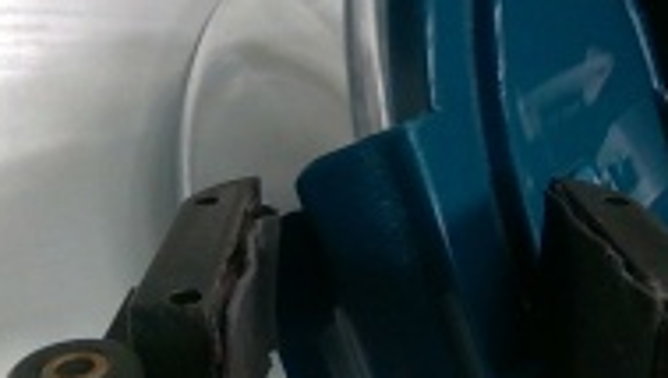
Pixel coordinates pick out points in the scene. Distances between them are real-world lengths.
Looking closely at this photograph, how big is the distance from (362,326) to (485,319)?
0.02m

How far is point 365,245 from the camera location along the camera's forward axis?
0.10 m

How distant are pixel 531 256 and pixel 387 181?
0.03 m

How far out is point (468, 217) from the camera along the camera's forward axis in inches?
3.96

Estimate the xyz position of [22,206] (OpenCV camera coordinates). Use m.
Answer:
(-0.137, 0.008, 0.338)

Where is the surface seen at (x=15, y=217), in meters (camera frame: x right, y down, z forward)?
(-0.138, 0.012, 0.333)

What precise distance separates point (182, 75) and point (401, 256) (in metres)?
0.37

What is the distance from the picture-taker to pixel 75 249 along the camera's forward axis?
1.156ft

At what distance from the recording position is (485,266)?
101 mm

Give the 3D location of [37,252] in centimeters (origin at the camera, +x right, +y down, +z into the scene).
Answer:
(-13.0, 2.8, 33.5)

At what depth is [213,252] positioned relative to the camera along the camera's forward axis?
8.7cm

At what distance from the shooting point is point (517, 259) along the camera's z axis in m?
0.11

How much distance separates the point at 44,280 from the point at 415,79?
0.27 metres

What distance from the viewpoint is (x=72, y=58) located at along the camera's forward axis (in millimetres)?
393

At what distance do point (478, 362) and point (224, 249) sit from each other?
0.04 m

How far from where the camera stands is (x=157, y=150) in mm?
412

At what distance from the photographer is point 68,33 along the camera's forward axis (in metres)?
0.40
